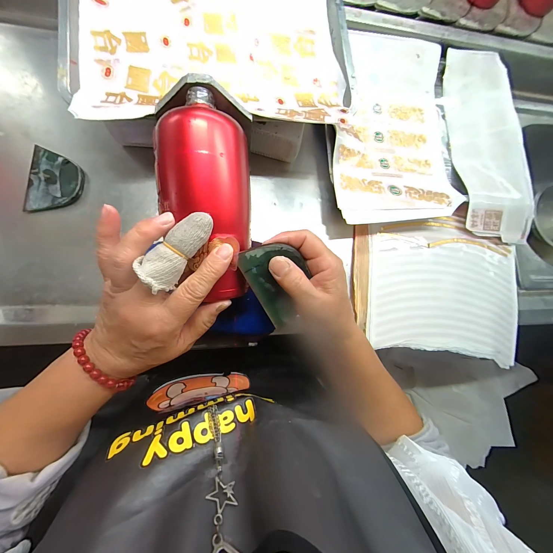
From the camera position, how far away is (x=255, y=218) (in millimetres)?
341

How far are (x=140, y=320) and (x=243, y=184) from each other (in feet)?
0.48

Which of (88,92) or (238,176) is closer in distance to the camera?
(238,176)

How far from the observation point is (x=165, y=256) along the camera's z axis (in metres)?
0.17

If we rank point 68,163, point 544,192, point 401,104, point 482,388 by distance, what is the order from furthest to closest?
point 482,388
point 544,192
point 401,104
point 68,163

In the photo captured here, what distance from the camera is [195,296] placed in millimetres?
188

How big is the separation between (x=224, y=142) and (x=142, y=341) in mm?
182

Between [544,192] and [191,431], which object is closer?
[191,431]

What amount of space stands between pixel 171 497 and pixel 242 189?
0.806ft

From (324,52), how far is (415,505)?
0.50 meters

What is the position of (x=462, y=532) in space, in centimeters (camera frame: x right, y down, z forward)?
(11.6, 16.0, 15.2)

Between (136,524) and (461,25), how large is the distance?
0.77m

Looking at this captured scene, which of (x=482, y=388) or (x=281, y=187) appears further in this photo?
(x=482, y=388)

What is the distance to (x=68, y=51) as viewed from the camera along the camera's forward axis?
0.27 metres

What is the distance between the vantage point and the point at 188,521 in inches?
6.03

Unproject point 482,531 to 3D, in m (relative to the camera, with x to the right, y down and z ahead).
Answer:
(0.143, 0.177, 0.169)

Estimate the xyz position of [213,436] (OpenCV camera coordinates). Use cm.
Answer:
(-5.3, 13.5, 20.6)

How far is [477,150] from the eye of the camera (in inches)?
17.36

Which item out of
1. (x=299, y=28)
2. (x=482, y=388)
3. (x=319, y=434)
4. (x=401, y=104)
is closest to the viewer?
(x=319, y=434)

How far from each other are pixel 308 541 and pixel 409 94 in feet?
1.85

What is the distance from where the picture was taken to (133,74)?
0.29m

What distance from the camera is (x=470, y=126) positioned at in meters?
0.44

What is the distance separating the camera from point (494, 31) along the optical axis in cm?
44.0
